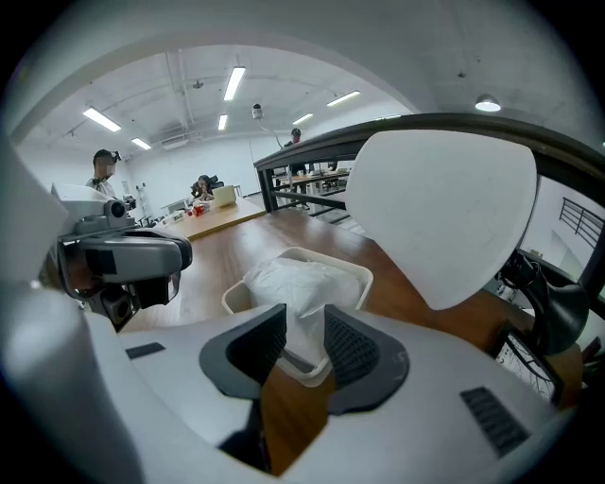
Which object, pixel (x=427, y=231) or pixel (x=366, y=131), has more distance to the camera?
pixel (x=366, y=131)
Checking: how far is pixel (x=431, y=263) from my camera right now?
105 millimetres
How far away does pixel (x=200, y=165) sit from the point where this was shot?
3919 millimetres
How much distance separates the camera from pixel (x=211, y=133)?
3650 millimetres
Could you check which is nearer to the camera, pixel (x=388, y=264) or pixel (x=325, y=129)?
pixel (x=388, y=264)
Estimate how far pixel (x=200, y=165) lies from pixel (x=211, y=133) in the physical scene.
1152 millimetres
